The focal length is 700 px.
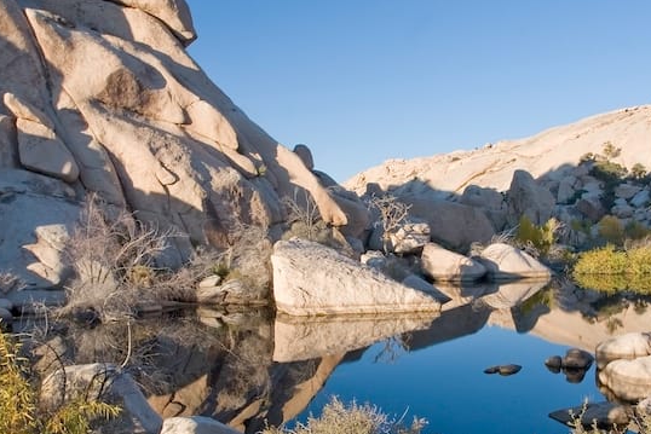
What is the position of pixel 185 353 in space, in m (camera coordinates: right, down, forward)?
(-2.71, 2.67, 13.67)

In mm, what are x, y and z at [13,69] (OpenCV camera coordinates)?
(-9051, -4287, 21173)

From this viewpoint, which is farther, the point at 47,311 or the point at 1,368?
the point at 47,311

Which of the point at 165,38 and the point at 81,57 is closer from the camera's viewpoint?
the point at 81,57

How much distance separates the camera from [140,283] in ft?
58.3

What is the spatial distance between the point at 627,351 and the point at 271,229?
1362 cm

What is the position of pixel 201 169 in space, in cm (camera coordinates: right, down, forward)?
(-393, -149, 2261)

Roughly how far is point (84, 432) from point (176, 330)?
10.7 metres

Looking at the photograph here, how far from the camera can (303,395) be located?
10863mm

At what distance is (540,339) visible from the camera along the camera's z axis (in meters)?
15.7

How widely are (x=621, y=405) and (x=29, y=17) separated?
20539mm

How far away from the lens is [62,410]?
520 cm

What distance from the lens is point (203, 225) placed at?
72.1 feet

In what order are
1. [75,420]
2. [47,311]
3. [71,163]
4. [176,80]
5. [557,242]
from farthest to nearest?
[557,242], [176,80], [71,163], [47,311], [75,420]

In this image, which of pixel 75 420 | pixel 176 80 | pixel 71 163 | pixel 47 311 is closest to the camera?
pixel 75 420

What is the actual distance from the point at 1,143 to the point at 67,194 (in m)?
2.09

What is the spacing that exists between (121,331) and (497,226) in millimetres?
25464

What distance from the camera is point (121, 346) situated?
1335 cm

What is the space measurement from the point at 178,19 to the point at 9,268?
46.4 feet

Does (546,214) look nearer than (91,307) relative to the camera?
No

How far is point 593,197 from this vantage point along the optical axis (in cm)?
5200

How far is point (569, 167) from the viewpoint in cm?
6098

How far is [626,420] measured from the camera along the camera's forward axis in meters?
9.05
